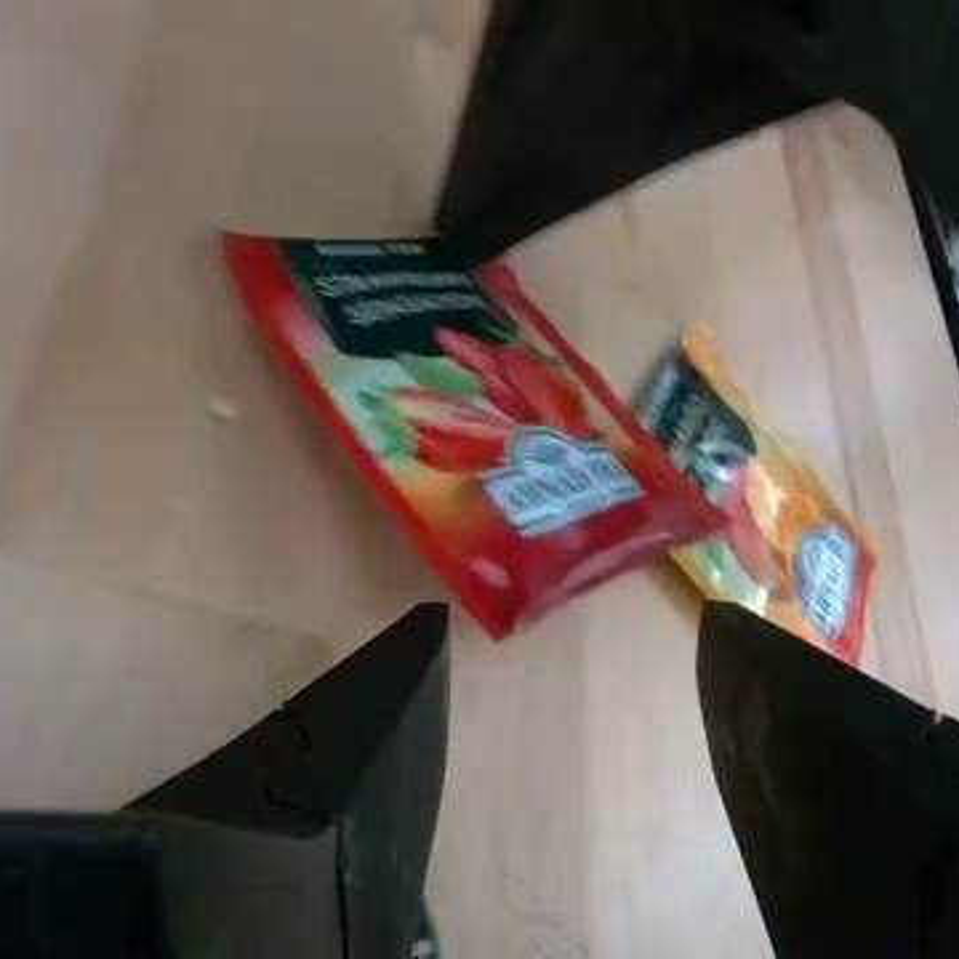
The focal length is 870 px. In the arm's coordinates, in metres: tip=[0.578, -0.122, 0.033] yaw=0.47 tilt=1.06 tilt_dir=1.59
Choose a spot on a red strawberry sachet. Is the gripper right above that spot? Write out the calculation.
Red strawberry sachet: pixel (528, 483)
Where the gripper would land: (426, 693)
Error right in the image ~ 0.007 m
Error up in the image ~ 0.031 m
Image right, in the arm's axes = (cos(yaw), sin(yaw)) = (cos(0.47), sin(0.47)) = (0.892, 0.453)
Image up, in the arm's axes = (-sin(yaw), cos(yaw)) = (-0.453, 0.892)
Move = error right * image right + error up * image up = 0.007 * (0.892, 0.453) + 0.031 * (-0.453, 0.892) = (-0.008, 0.031) m
New position = tip + move = (0.578, -0.122) + (-0.008, 0.031) = (0.570, -0.091) m
Length of the move = sqrt((-0.008)**2 + 0.031**2) = 0.032 m
Lined up (within 0.02 m)? 0.032 >= 0.02, so no
